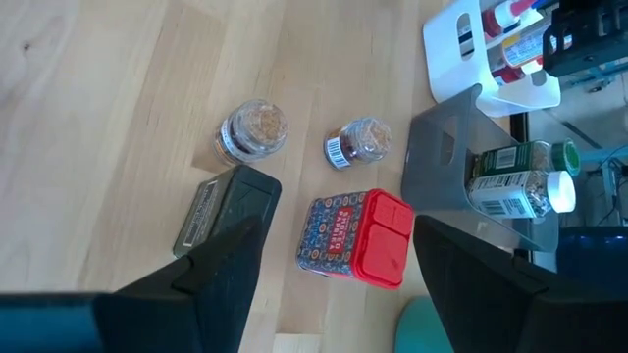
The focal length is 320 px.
Q: If the camera pans left, will the green-capped jar drift toward the middle of the frame?
A: no
Q: In the camera's view, would moving the gripper a little to the right bring it sideways nearer to the green-capped jar?
A: yes
